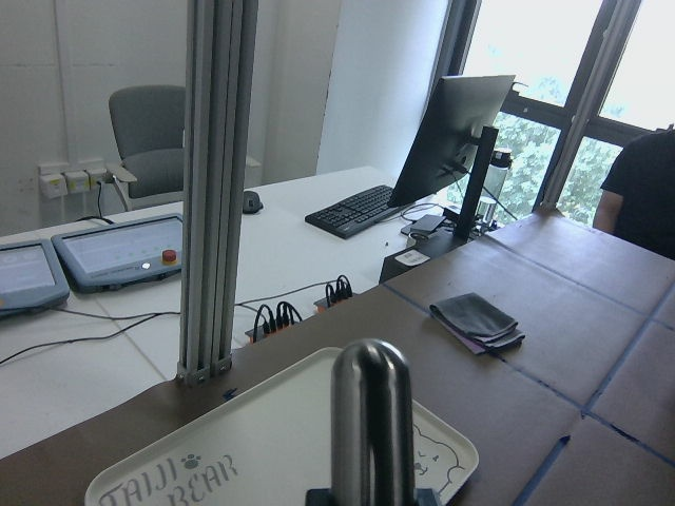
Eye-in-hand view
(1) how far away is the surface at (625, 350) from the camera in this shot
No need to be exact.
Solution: roughly 88 centimeters
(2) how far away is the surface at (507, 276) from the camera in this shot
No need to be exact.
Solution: roughly 106 centimeters
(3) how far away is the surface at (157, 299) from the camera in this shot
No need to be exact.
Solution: roughly 95 centimeters
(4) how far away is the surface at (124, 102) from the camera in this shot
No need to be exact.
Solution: roughly 186 centimeters
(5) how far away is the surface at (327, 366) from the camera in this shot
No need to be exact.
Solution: roughly 71 centimeters
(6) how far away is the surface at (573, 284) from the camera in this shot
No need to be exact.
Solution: roughly 108 centimeters
